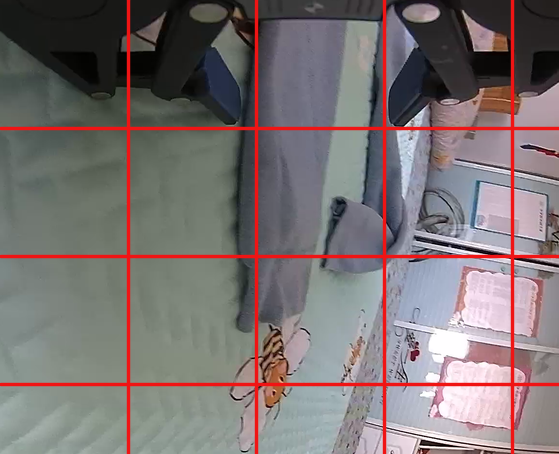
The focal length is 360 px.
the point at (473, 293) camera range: 7 ft
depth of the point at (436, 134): 5 ft
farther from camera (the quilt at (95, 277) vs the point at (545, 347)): The point at (545, 347)
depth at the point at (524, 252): 7 ft
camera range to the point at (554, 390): 6 ft
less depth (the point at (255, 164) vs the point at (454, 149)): The point at (255, 164)
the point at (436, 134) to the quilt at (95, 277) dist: 5 ft
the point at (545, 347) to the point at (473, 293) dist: 2 ft
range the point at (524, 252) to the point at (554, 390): 3 ft
